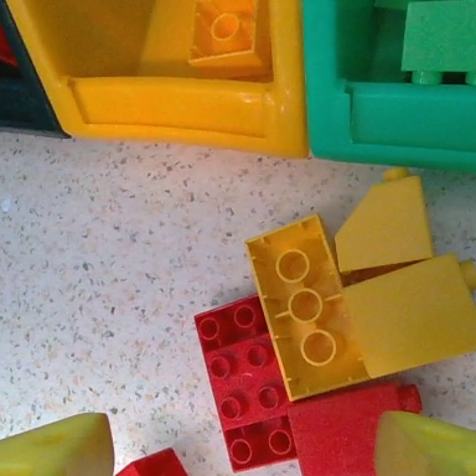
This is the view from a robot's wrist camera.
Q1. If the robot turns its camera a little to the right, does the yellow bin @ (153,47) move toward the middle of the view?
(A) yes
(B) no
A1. B

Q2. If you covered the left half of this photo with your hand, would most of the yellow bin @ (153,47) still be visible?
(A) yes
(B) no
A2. B

